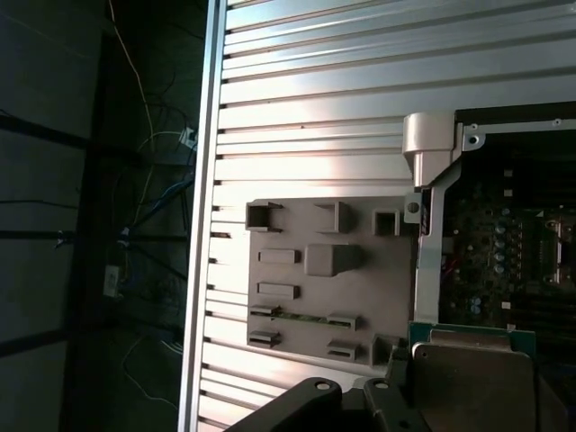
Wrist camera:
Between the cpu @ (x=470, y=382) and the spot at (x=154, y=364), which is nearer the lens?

cpu @ (x=470, y=382)

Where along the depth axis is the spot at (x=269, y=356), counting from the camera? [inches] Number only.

17.8

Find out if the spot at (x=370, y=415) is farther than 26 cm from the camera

no

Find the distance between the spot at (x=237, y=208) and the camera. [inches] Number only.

17.8

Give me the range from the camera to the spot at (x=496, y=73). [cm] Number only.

38.3

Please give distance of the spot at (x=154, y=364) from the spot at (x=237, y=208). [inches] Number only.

59.4

